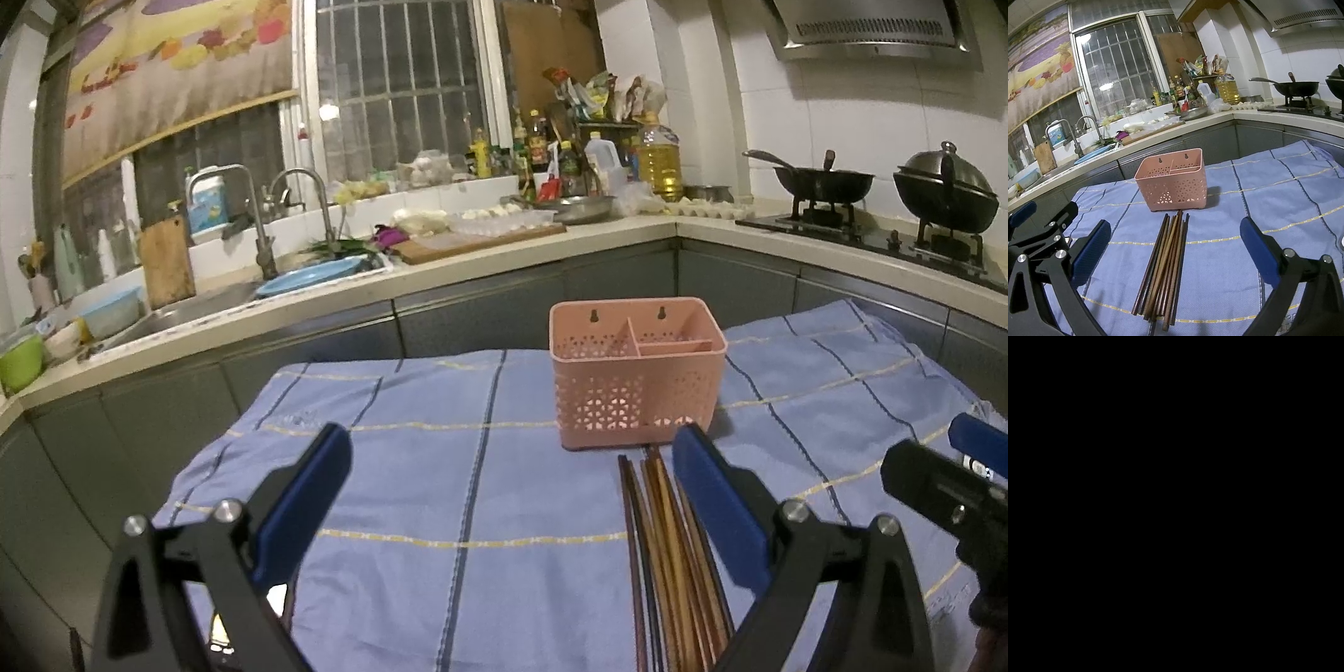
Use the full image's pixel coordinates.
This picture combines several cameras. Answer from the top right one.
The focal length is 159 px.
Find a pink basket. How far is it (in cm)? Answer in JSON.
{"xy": [1173, 178], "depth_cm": 34.8}
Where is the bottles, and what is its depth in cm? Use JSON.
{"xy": [1173, 93], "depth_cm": 125.0}
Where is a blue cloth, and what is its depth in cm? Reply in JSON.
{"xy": [1277, 206], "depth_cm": 29.4}
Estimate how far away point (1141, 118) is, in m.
1.235
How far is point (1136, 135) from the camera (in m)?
0.926
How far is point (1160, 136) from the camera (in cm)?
82.2
